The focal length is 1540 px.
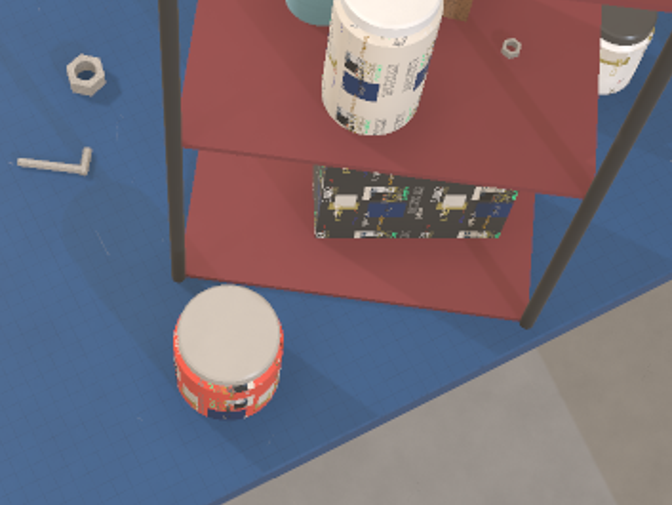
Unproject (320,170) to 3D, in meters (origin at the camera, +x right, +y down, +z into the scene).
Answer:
(-0.013, -0.069, 1.300)

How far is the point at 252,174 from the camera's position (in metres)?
1.391

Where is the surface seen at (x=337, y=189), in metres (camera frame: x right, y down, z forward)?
(0.001, -0.052, 1.279)

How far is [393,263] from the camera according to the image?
1367mm

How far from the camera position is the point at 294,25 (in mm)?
1164

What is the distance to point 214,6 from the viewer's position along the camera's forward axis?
1.165m

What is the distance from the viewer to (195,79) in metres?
1.139

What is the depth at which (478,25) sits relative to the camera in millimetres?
1176

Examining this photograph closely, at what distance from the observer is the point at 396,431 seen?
206.9 cm

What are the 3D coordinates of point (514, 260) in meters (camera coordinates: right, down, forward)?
(0.157, 0.006, 1.378)

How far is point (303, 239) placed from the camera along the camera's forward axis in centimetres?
137.0

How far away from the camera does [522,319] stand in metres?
1.349
